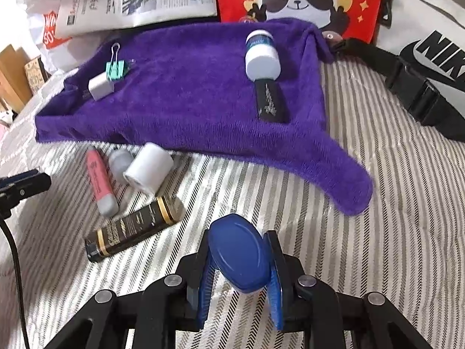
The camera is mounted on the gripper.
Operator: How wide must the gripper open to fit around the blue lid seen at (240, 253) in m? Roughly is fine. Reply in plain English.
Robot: It's about 0.02 m across.
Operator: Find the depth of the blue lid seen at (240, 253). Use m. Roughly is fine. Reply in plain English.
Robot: 0.09 m or so.
